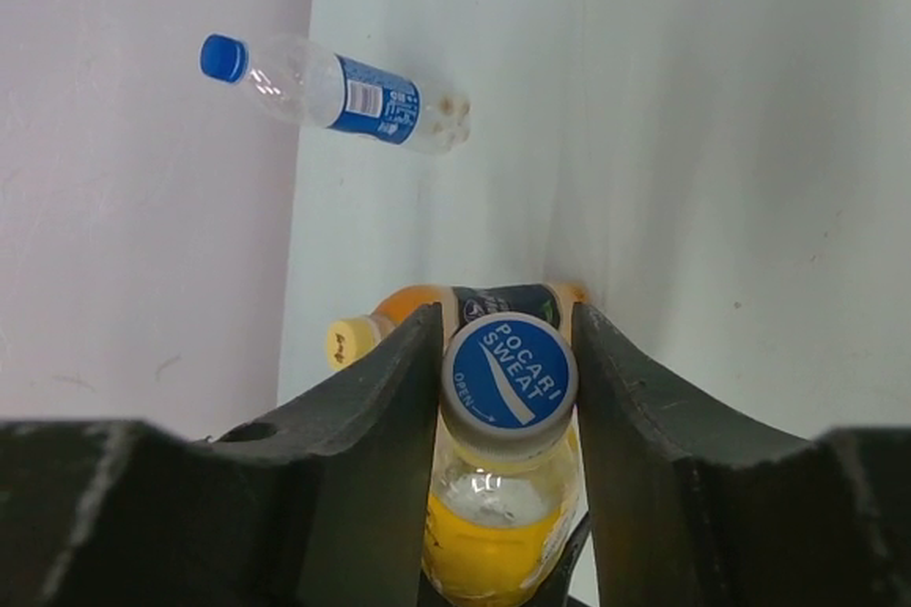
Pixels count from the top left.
In a depth map coloured red for near and blue for far, would the blue cap at <225, 55> be redder than the white cap at <508, 378>? Answer: No
Is it correct to say that the blue cap at <225, 55> sits farther from the camera than the white cap at <508, 378>? Answer: Yes
If a crop box centered on the blue cap at <225, 55> were slid until it was centered on the white cap at <508, 378>, would it slide right or left? Answer: Right
A lid slides in horizontally and hides the blue cap at <225, 55> only after hiding the white cap at <508, 378>. From which side of the image does it enter: left or right? Answer: Right
